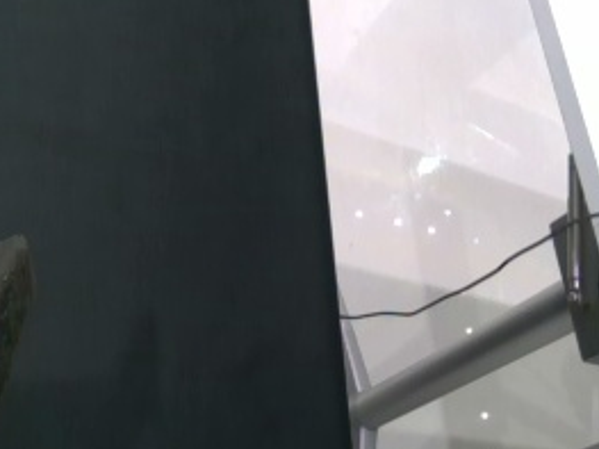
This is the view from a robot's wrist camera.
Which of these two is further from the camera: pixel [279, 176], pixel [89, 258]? pixel [279, 176]
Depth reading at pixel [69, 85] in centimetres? around 45.7 cm
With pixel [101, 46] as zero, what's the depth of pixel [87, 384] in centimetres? around -11.7 cm
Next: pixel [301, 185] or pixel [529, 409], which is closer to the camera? pixel [301, 185]
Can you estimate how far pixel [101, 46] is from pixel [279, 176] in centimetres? around 14.4 cm
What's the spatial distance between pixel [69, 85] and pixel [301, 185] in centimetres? around 16.6 cm
